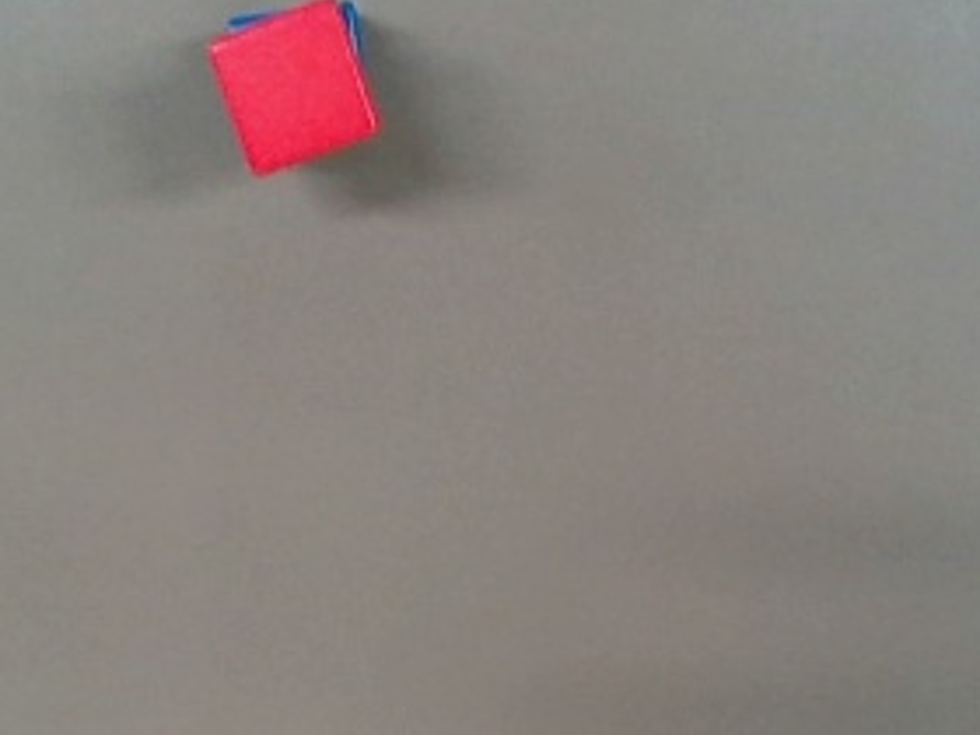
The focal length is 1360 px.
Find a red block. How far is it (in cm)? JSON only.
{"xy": [295, 85], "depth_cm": 48.6}
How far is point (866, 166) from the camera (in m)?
0.582
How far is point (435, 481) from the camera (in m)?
0.623
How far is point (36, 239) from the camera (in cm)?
59.0
